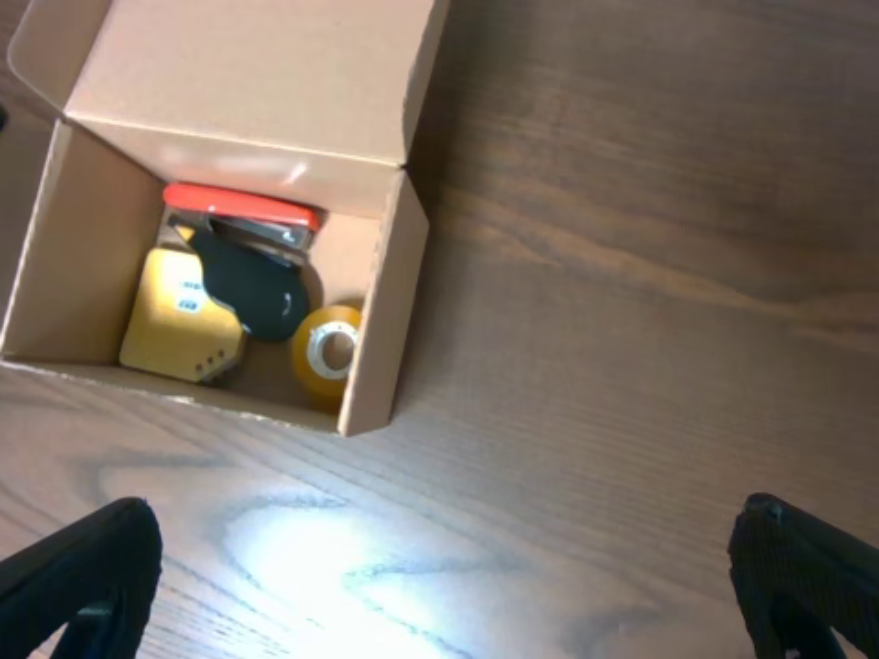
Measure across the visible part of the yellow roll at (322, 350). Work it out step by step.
Actual span: about 5.6 cm
Edge pixels: (315, 395), (330, 307)
Span in pixels = sqrt((330 - 315)^2 + (395 - 307)^2) = 89 px
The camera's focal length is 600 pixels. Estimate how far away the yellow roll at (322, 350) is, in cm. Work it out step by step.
Depth = focal length * actual span / span in pixels = 600 * 5.6 / 89 = 37.8 cm
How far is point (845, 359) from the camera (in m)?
0.347
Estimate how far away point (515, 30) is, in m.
0.397
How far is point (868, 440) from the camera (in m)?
0.340
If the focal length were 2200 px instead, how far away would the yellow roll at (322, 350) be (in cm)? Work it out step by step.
Depth = focal length * actual span / span in pixels = 2200 * 5.6 / 89 = 138.4 cm
